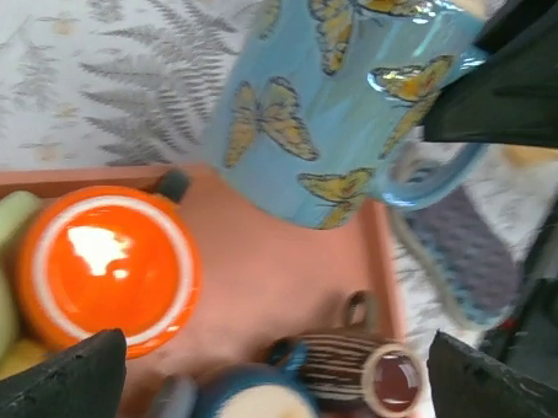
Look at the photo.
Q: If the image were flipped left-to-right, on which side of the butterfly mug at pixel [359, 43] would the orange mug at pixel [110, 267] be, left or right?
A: Right
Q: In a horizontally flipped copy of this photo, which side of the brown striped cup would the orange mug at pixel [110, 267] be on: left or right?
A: Right
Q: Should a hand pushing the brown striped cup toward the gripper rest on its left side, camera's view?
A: No
